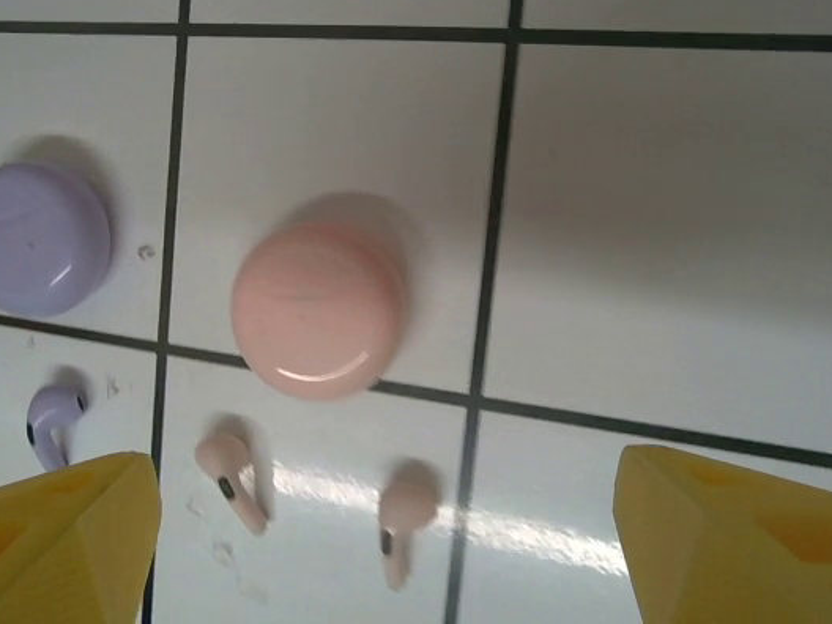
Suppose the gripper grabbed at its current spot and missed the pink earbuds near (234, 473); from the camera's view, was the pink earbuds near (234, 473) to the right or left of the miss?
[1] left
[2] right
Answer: [1]
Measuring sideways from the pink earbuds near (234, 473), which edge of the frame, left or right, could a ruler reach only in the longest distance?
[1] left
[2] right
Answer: [2]
